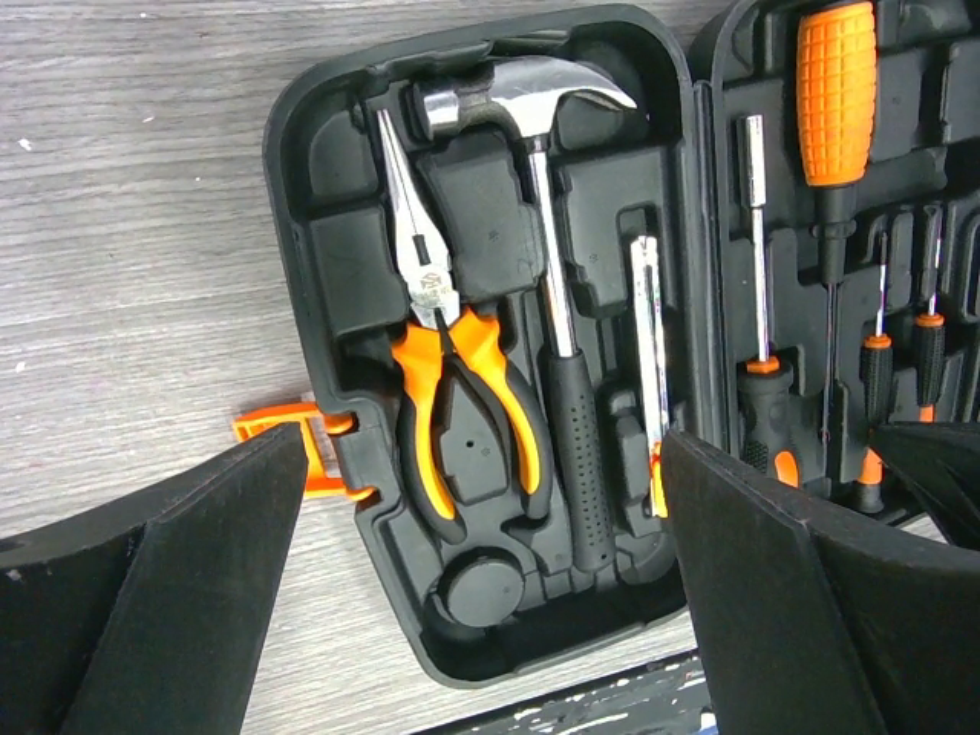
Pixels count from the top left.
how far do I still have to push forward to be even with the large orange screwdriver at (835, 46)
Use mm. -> 145 mm
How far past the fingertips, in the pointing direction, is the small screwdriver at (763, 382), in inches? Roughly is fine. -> 3 in
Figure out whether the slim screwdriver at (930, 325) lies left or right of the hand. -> right
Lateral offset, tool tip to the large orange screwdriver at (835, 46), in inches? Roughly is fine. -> 5 in right
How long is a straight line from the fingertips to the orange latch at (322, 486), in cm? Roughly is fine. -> 12 cm
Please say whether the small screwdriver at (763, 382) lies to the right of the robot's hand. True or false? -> true
